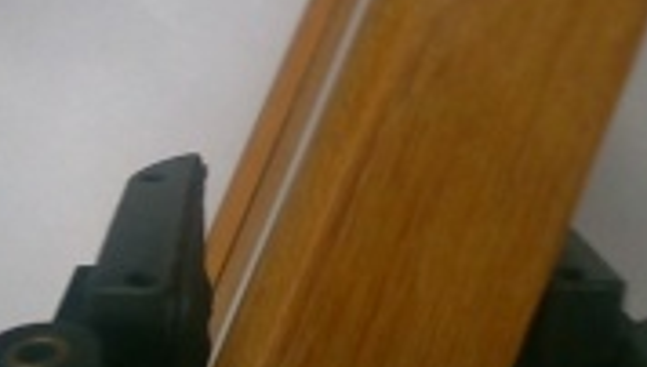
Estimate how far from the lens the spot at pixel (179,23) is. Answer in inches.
7.9 inches
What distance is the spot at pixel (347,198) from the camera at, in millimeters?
67 millimeters
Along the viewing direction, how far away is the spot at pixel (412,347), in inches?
2.7 inches
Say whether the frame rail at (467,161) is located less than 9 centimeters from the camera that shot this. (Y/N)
Y
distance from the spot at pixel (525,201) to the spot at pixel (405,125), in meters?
0.012 meters
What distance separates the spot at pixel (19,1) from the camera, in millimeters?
215 millimeters
